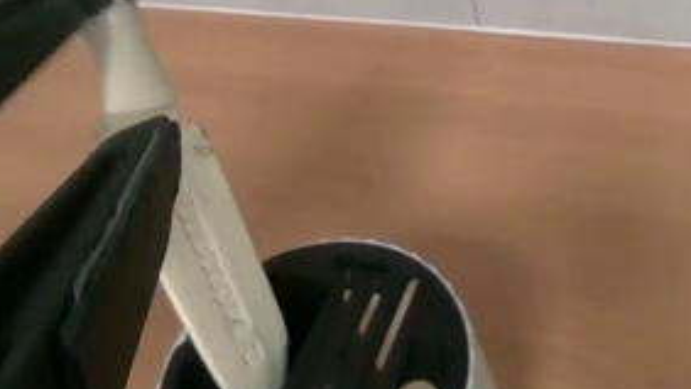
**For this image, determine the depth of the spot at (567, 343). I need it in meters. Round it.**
0.58 m.

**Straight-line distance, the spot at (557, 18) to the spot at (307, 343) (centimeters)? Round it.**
50 cm.

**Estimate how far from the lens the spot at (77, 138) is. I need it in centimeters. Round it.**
92 cm.

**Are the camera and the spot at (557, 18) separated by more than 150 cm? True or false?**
False.

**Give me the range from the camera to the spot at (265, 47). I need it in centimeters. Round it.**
93 cm.

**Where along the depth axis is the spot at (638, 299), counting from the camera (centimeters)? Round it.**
58 cm.

